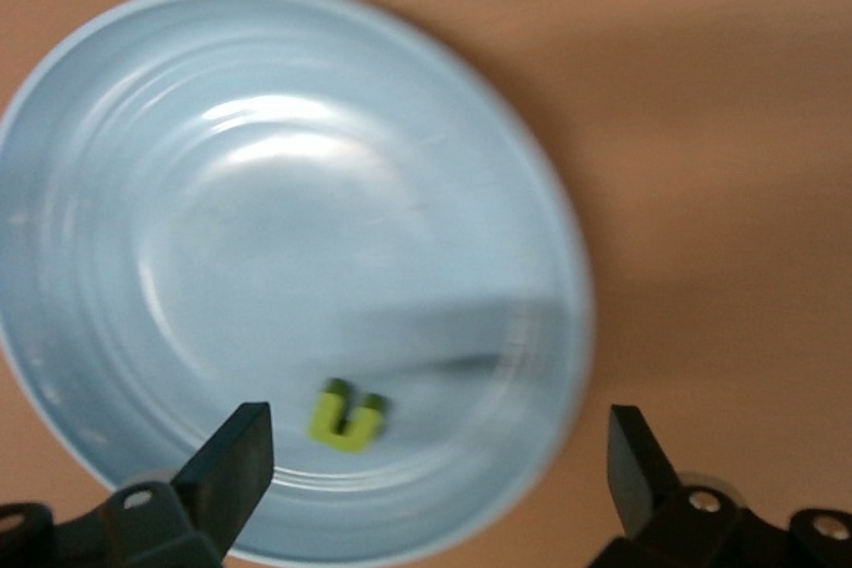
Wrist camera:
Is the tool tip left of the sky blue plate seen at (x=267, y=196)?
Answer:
No
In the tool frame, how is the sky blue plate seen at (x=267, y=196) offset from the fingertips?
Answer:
Left 6.0 cm, up 6.8 cm, forward 3.3 cm
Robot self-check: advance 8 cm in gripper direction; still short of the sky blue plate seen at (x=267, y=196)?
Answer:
No
